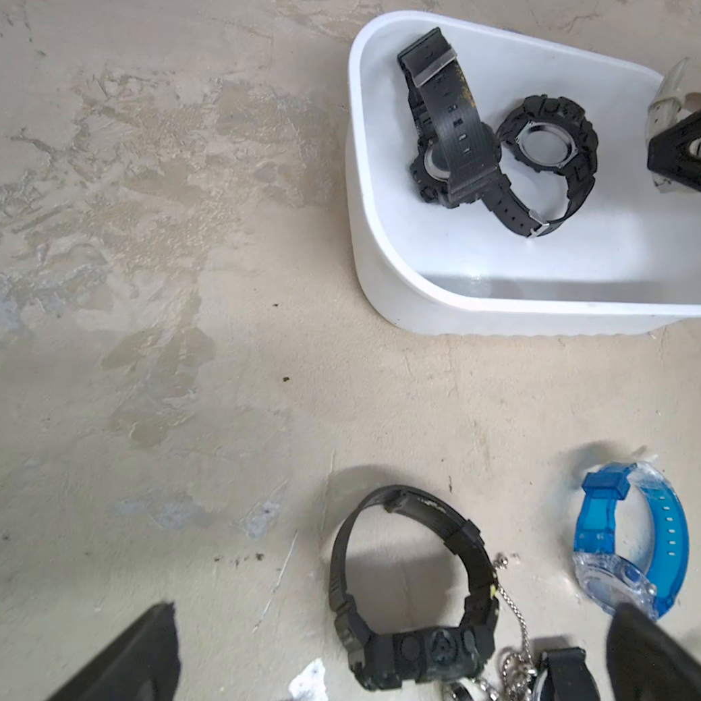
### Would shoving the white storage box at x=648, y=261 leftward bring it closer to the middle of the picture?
yes

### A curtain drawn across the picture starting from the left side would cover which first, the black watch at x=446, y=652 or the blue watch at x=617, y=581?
the black watch

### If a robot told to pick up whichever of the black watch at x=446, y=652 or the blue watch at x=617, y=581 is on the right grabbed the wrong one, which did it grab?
the black watch

